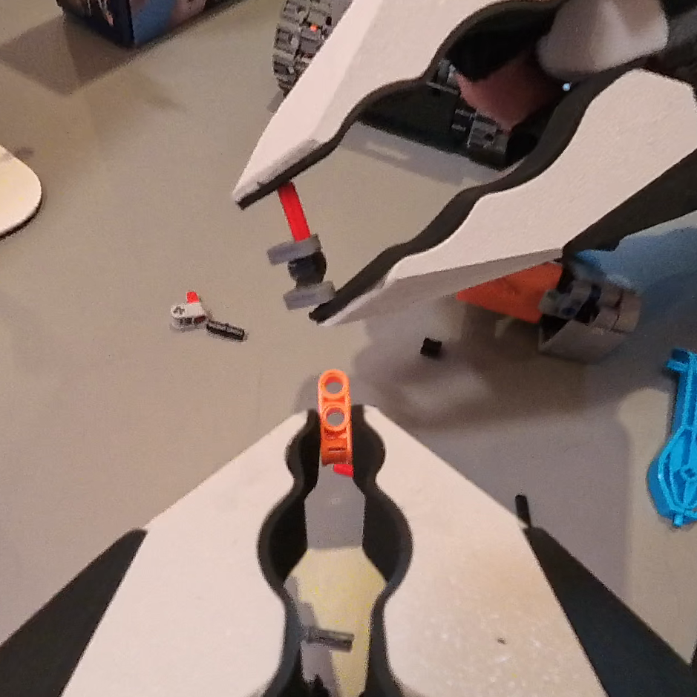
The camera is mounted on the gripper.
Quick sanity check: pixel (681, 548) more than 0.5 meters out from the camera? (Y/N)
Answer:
N
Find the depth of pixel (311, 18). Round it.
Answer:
about 0.36 meters
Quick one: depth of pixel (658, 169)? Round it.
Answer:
about 0.16 meters
